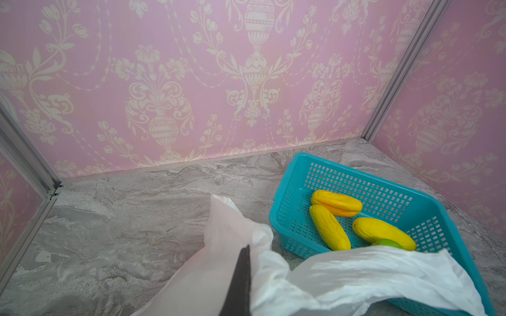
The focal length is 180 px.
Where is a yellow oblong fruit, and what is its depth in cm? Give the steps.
Position in the image: (332, 234)
Opposite edges: (319, 234), (338, 222)
Apparent size = √((338 − 319)² + (234 − 222)²) = 22 px
Actual size ≈ 5.3 cm
Distance = focal length × actual size ÷ apparent size = 180 × 5.3 ÷ 22 = 43.4 cm
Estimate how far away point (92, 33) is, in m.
0.381
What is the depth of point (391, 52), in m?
0.665
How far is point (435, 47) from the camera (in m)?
0.623
